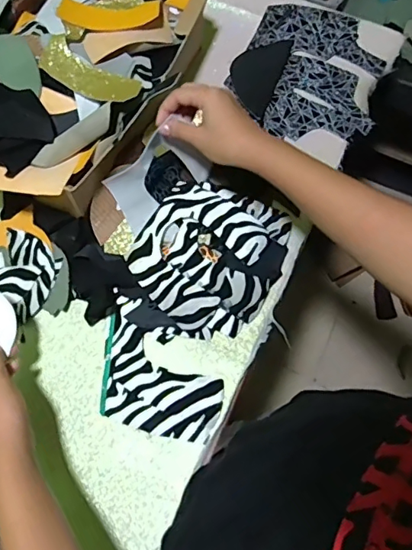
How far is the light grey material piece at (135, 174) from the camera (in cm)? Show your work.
Opposite edges: (117, 209), (192, 149)
Real size ≈ 10.7 cm
Size in the image = √((192 − 117)² + (209 − 149)²) = 96 px
Focal length ≈ 500 px
Depth = focal length × real size ÷ size in the image = 500 × 10.7 ÷ 96 = 55.7 cm
